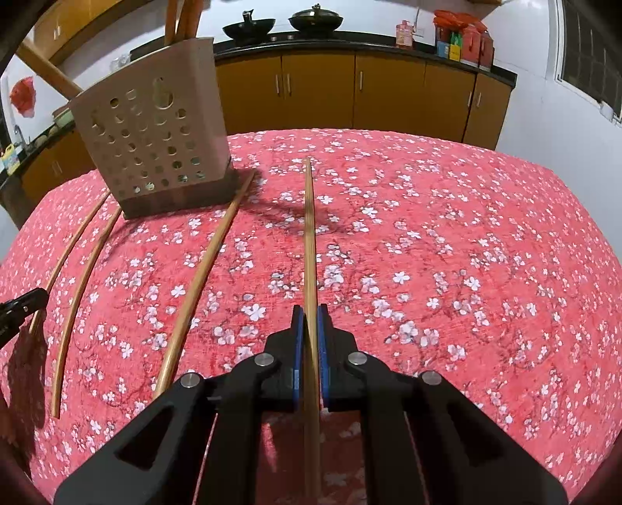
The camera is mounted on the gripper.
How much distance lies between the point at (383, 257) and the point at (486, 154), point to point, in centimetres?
31.8 centimetres
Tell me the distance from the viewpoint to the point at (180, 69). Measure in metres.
0.104 metres
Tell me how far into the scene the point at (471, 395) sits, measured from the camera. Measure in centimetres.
9.1 centimetres
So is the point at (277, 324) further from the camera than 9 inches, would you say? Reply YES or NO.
NO
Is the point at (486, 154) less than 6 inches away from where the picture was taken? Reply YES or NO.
NO
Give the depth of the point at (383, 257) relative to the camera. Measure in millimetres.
156 millimetres
